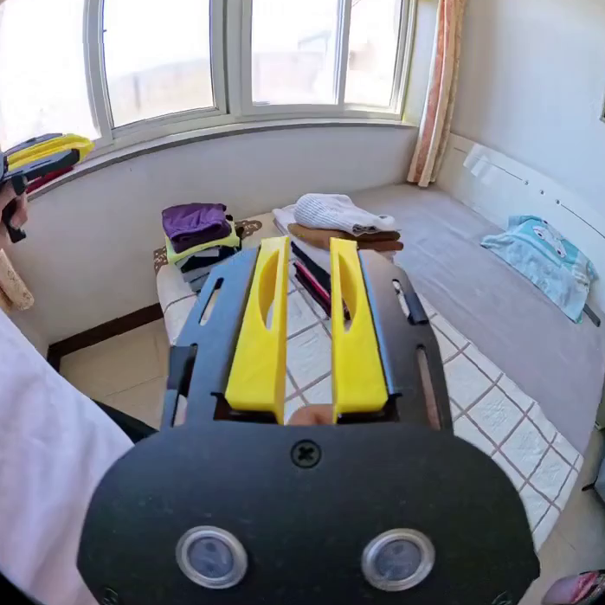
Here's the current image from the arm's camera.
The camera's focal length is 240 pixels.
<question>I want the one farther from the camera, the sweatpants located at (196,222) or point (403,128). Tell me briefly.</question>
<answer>Looks like point (403,128).</answer>
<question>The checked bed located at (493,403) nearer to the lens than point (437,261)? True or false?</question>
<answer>True</answer>
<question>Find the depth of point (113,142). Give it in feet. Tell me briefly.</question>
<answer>2.7 ft from the camera.</answer>
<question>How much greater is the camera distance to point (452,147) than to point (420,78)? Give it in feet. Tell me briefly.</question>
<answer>Roughly 1.1 ft.</answer>
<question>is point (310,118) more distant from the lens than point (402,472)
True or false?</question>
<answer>True</answer>
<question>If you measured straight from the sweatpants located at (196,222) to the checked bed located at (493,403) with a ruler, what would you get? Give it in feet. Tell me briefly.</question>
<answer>Somewhere around 4.8 ft.</answer>
